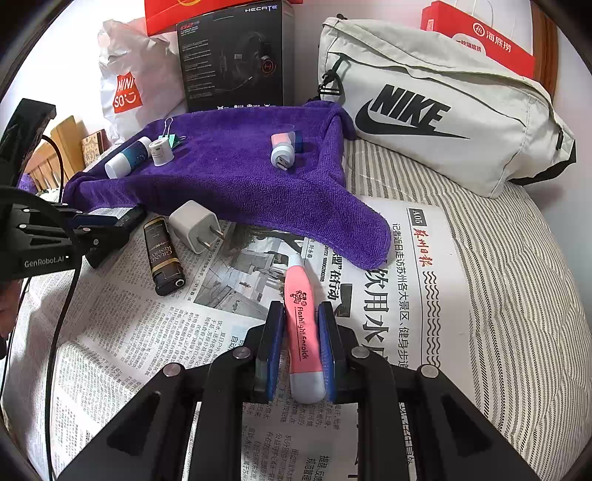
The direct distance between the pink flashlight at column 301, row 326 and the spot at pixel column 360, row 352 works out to 0.037 m.
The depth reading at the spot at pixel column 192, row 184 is 0.155 m.
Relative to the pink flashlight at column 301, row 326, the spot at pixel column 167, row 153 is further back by 0.135 m.
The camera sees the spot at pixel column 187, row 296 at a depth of 0.132 m.
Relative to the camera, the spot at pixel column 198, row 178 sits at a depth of 0.153 m.
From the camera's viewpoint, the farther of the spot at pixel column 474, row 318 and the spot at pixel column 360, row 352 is the spot at pixel column 474, row 318.
